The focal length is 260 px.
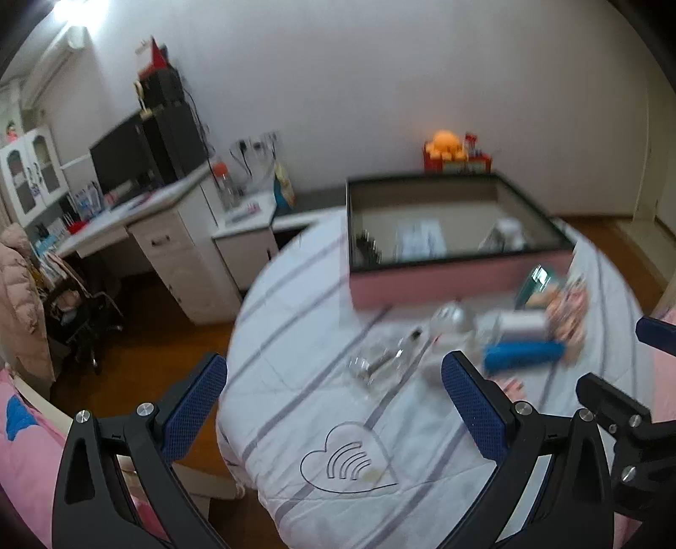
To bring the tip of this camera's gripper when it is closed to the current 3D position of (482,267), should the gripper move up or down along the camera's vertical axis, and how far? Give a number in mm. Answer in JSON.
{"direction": "up", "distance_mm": 45}

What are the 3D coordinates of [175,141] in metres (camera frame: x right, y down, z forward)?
(-0.703, -0.616, 0.896)

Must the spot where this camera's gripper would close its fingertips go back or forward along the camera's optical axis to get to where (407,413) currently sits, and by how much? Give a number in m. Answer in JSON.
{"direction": "forward", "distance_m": 0.047}

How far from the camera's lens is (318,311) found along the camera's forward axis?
0.279 meters

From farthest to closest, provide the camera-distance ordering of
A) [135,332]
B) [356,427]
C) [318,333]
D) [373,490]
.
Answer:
[135,332]
[318,333]
[356,427]
[373,490]

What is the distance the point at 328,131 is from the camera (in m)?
1.171

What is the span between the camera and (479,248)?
11.92 inches

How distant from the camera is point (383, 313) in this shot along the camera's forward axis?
10.27 inches

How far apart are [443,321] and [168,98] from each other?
1345 millimetres

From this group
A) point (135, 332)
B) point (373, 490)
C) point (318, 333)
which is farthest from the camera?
point (135, 332)

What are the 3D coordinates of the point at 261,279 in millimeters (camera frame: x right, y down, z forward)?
(-94, 2, 339)

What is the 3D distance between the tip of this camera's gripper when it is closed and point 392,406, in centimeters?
9.9

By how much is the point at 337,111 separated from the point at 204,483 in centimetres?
155.4

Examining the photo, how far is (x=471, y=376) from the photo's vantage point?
0.082 m

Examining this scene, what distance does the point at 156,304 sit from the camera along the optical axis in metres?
1.533

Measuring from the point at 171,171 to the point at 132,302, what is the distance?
1279mm

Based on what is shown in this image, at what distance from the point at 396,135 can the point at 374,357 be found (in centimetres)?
129.0

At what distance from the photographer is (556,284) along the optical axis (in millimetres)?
173

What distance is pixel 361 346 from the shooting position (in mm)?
236

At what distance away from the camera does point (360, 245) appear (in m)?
0.339

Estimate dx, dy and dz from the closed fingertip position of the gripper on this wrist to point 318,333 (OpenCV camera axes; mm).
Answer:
(-13, 20, 125)

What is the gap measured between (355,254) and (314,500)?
9.22 inches

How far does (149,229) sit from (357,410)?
1.110 metres

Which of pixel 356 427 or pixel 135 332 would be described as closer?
pixel 356 427

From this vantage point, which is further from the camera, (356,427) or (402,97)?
(402,97)

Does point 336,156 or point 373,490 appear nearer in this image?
point 373,490

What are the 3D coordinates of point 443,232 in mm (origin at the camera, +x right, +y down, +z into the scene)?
(159, -65, 345)
